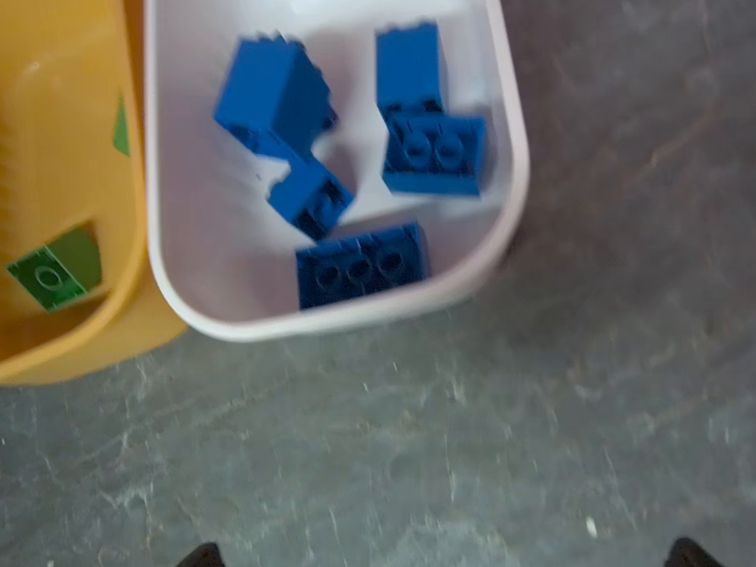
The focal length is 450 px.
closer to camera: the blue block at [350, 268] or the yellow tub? the blue block
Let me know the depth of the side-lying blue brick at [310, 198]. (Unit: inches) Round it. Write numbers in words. nine inches
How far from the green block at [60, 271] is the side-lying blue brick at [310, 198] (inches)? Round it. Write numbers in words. six inches
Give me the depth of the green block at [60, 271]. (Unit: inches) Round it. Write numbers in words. ten inches
